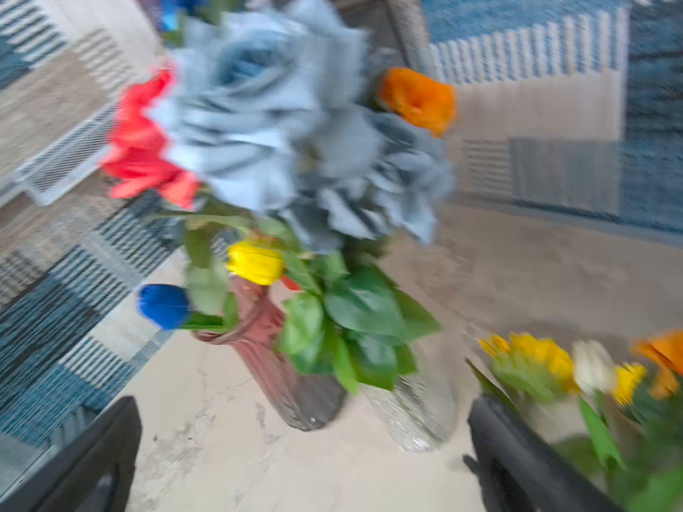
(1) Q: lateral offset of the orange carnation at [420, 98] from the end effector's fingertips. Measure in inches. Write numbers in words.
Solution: Three inches right.
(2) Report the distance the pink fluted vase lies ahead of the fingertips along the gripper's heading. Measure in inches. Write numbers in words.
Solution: Nine inches.
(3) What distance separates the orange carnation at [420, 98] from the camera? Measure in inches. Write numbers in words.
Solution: Ten inches.
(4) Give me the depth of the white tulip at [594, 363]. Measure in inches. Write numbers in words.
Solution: Thirteen inches.
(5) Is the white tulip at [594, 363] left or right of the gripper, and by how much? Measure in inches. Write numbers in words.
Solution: Ten inches right.
